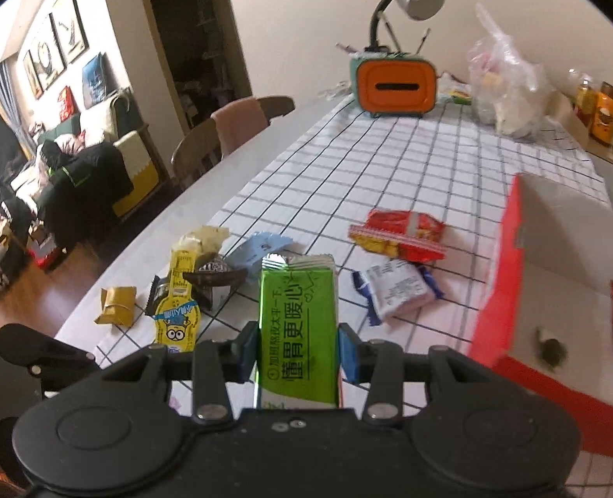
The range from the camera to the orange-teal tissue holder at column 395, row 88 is 55 cm.
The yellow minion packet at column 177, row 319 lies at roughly 26 cm from the camera.
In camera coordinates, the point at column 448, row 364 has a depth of 8 cm.
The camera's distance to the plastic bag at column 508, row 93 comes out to 43 cm.
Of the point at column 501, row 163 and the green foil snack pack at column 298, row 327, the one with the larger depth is the point at column 501, row 163.
